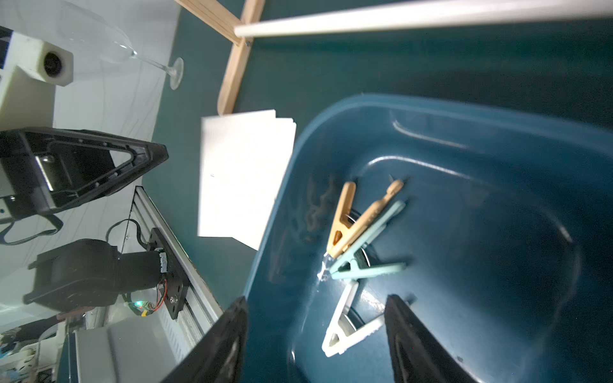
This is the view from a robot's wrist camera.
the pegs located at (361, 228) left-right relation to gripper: Right.
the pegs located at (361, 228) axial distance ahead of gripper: 3.0 in.
